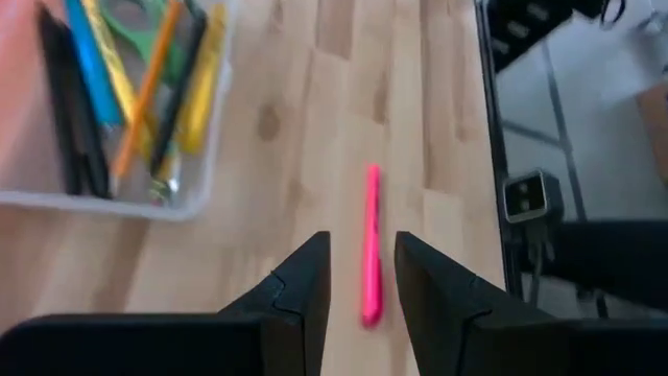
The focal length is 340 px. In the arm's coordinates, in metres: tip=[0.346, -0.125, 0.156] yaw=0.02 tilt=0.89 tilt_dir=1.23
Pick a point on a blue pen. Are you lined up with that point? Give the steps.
Blue pen: at (96, 74)
Going straight down, the gripper lands at: (263, 311)
Error right in the image ≈ -0.138 m
Error up in the image ≈ 0.147 m
Image right, in the arm's axes = (cos(yaw), sin(yaw)) = (cos(0.02), sin(0.02)) = (1.000, 0.020)
Image up, in the arm's axes = (-sin(yaw), cos(yaw)) = (-0.020, 1.000)
Move = error right · image right + error up · image up = -0.138 · (1.000, 0.020) + 0.147 · (-0.020, 1.000) = (-0.141, 0.144) m
Goal = tip + move = (0.346, -0.125) + (-0.141, 0.144) = (0.205, 0.019) m
Distance to move = √((-0.141)² + 0.144²) = 0.202 m
Lined up (within 0.02 m)? 0.202 ≥ 0.02, so no
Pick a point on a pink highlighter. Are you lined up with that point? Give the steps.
Pink highlighter: at (372, 291)
Going straight down, the gripper lands at: (263, 311)
Error right in the image ≈ 0.084 m
Error up in the image ≈ 0.018 m
Image right, in the arm's axes = (cos(yaw), sin(yaw)) = (cos(0.02), sin(0.02)) = (1.000, 0.020)
Image up, in the arm's axes = (-sin(yaw), cos(yaw)) = (-0.020, 1.000)
Move = error right · image right + error up · image up = 0.084 · (1.000, 0.020) + 0.018 · (-0.020, 1.000) = (0.084, 0.020) m
Goal = tip + move = (0.346, -0.125) + (0.084, 0.020) = (0.430, -0.105) m
Distance to move = √(0.084² + 0.020²) = 0.086 m
Lined up (within 0.02 m)? 0.086 ≥ 0.02, so no
